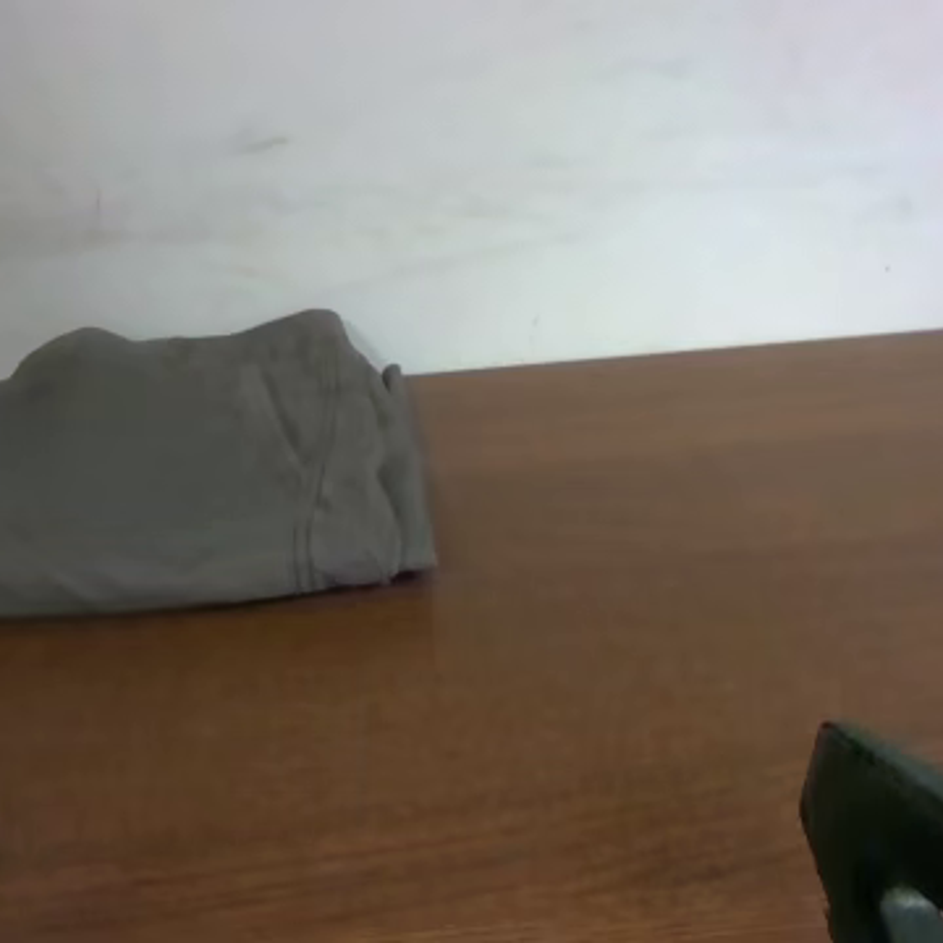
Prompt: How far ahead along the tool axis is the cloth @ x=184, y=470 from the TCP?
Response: Around 0.34 m forward.

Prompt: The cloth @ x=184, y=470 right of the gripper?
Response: No.

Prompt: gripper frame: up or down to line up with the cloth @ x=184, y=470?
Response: The gripper should go down.

